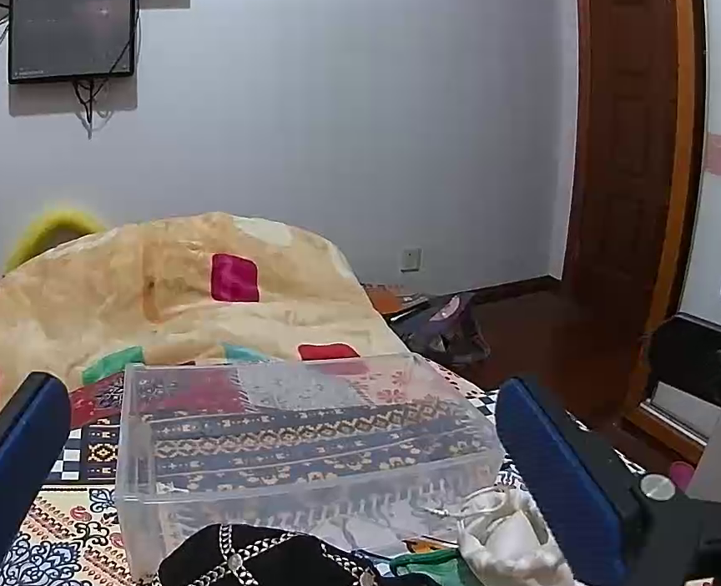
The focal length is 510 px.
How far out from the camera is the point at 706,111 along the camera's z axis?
3.531ft

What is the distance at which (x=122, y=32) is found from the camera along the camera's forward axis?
4.096ft

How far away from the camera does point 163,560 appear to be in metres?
0.250

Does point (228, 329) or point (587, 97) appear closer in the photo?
point (228, 329)

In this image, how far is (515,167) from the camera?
2206 mm

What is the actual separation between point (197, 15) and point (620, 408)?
74.49 inches

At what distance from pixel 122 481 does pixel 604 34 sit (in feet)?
7.961

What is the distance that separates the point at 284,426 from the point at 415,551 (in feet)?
0.603

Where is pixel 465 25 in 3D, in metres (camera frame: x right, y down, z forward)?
(0.457, -1.057, 1.847)

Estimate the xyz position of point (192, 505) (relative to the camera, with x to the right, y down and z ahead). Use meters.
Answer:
(-0.089, 0.121, 0.259)

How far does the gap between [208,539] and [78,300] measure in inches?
24.88

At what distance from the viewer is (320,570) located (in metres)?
0.237

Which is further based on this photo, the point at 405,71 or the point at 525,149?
the point at 525,149

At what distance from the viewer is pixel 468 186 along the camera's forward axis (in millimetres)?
2113

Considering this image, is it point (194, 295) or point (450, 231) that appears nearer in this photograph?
point (194, 295)

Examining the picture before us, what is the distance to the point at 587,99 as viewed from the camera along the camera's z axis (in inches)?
83.27

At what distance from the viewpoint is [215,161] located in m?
1.600

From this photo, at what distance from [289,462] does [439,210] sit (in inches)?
69.98

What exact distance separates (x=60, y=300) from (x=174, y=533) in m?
0.620

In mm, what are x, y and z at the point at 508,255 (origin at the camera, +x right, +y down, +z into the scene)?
(703, -166, 2358)

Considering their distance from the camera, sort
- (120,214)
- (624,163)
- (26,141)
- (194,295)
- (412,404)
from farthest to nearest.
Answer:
(624,163), (120,214), (26,141), (194,295), (412,404)

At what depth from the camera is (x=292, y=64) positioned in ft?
5.243

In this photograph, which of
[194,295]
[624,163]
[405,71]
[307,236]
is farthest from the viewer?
[624,163]
